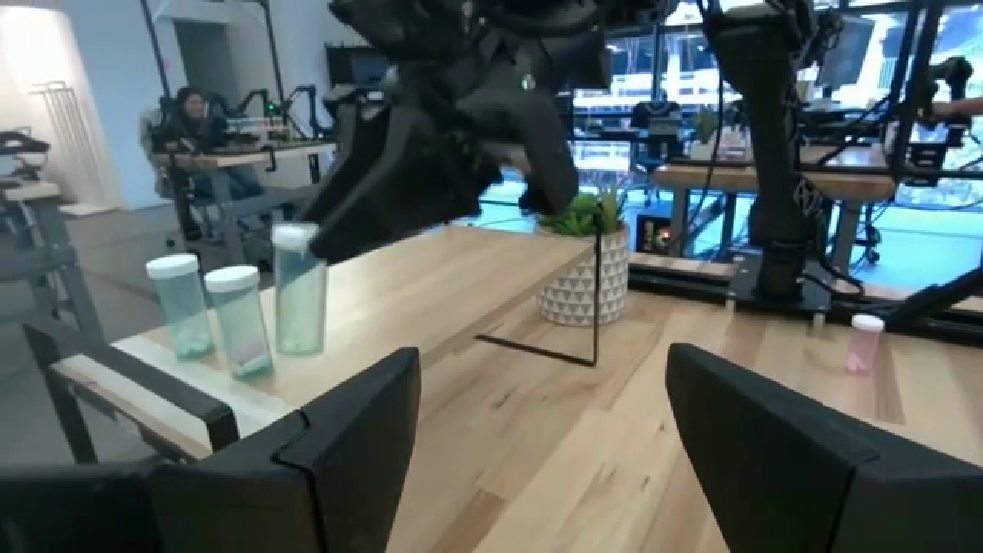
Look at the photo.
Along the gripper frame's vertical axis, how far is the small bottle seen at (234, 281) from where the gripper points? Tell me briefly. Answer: Go 1.4 inches down.
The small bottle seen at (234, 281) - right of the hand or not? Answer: No
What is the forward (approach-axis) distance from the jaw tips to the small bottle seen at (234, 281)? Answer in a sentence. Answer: In the gripper's forward direction, the gap from the tips to the small bottle seen at (234, 281) measures 6.1 inches.
